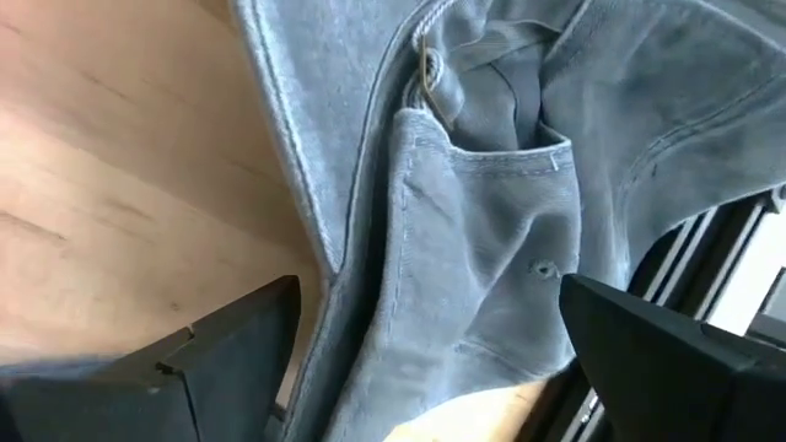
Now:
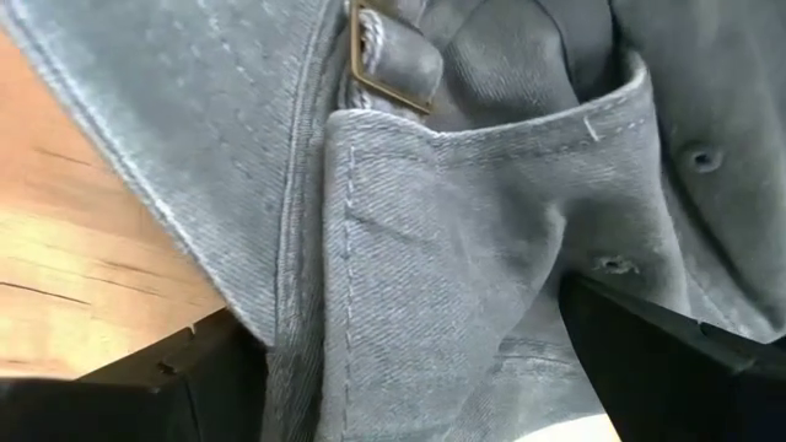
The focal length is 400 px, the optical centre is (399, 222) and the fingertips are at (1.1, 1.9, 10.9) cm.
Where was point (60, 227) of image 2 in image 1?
[69, 154]
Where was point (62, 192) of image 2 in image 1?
[82, 115]
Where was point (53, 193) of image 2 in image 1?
[73, 114]
